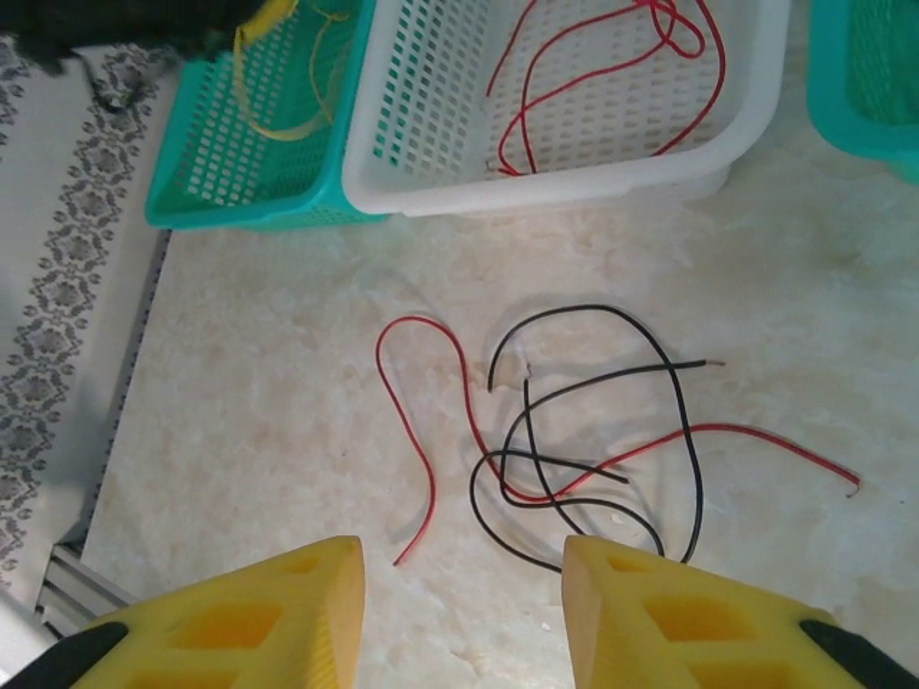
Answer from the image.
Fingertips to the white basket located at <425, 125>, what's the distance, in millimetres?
Around 392 mm

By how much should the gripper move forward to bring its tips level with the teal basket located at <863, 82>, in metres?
Around 0.211 m

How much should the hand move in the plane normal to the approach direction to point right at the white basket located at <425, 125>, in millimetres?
25 mm left, 40 mm up

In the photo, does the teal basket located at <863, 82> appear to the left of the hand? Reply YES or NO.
NO

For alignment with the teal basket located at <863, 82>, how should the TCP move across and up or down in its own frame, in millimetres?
183 mm right, 72 mm up

